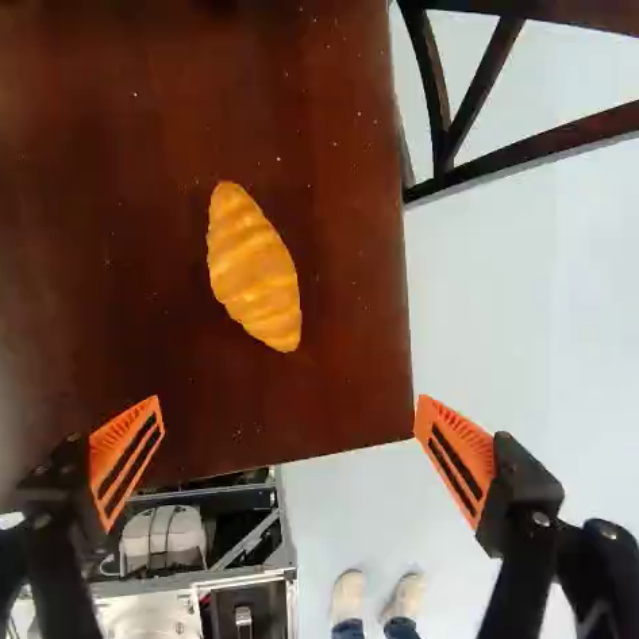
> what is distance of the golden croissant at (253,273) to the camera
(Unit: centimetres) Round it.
Its depth is about 24 cm.
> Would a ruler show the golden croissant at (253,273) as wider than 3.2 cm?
Yes
